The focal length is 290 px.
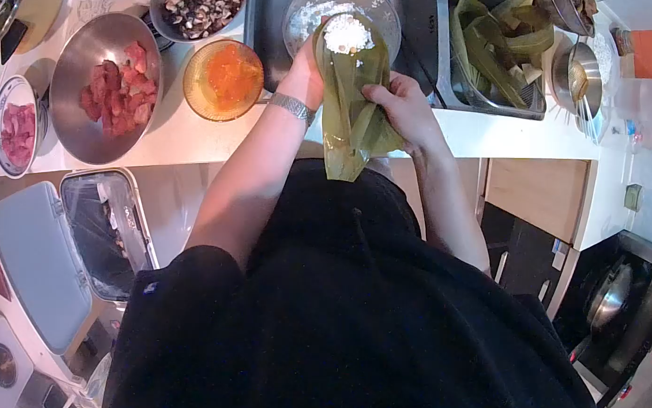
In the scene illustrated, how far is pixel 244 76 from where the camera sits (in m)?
0.416

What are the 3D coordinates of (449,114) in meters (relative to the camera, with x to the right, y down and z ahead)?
(0.258, -0.184, 0.544)

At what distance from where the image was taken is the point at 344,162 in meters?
0.317

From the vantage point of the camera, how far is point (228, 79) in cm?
41.1

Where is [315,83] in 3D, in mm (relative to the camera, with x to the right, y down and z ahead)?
(-14, -147, 332)

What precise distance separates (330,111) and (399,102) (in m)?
0.081

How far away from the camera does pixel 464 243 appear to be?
13.26 inches

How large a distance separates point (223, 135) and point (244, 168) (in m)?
0.204

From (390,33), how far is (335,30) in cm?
32.9

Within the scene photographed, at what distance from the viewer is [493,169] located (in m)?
1.359

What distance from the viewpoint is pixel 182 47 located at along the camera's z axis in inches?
16.09

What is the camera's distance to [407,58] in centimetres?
58.0

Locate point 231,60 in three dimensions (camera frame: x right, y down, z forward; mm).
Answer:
(-150, -218, 390)

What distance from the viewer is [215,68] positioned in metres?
0.398

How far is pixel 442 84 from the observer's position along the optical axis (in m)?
0.540
